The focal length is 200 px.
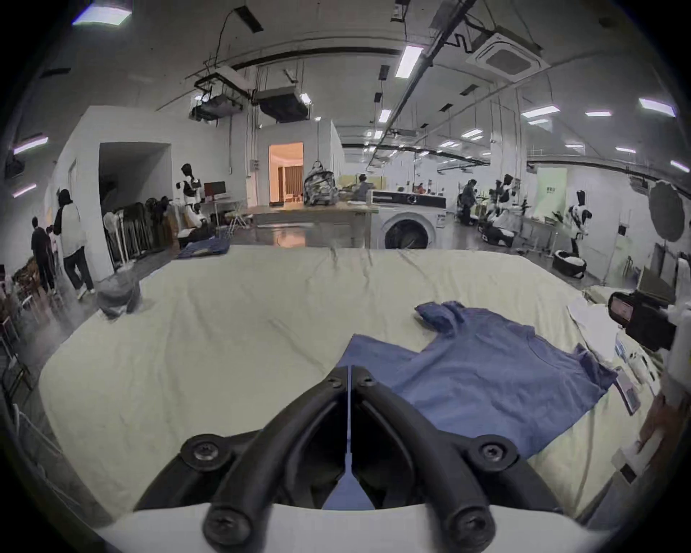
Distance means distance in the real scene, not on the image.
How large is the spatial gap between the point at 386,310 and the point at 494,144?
24.700ft

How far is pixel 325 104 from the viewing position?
6.028 meters

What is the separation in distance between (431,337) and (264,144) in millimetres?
6999

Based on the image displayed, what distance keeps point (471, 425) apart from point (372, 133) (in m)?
8.473

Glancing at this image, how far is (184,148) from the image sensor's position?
10.612ft

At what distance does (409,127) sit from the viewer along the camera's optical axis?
21.103 feet

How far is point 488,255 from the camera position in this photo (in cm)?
92.2

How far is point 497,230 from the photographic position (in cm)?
337.2

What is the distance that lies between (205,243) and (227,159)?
573.6 centimetres

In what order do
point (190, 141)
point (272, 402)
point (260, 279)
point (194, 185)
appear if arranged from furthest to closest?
point (190, 141) → point (194, 185) → point (260, 279) → point (272, 402)

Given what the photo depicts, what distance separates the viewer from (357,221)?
1.457 m

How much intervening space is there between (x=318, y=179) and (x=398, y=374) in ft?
4.465

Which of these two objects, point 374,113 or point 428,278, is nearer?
point 428,278

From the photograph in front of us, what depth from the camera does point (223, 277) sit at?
24.76 inches

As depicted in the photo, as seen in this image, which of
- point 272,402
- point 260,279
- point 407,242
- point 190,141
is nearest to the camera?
point 272,402

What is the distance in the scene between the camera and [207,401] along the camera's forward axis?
0.781 ft

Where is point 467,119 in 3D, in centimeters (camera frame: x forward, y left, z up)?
(518.5, -448.8, 579.4)

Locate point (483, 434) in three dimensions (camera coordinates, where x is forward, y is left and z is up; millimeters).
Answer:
(199, -205, -235)

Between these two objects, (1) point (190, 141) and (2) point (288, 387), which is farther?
(1) point (190, 141)

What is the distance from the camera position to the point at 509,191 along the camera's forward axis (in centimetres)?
302.6

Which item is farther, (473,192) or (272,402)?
(473,192)

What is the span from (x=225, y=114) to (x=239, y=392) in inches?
270.06

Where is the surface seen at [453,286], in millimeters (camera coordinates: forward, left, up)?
(614, -354, -31)
